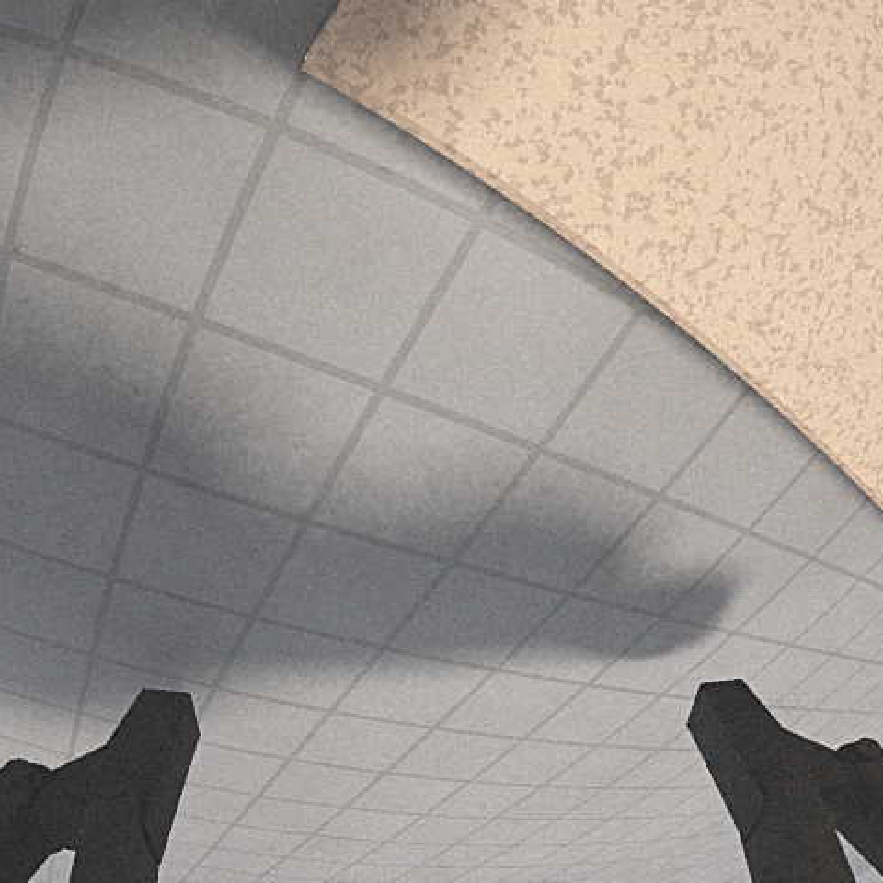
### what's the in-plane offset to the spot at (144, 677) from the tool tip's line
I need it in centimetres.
left: 5.3 and up: 0.3

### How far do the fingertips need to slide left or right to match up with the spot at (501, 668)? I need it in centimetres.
right: 1.0

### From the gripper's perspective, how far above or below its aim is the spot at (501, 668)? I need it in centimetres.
up: 0.1

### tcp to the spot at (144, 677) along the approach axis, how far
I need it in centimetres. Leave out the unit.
0.6

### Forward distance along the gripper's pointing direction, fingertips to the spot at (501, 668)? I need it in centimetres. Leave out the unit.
1.2

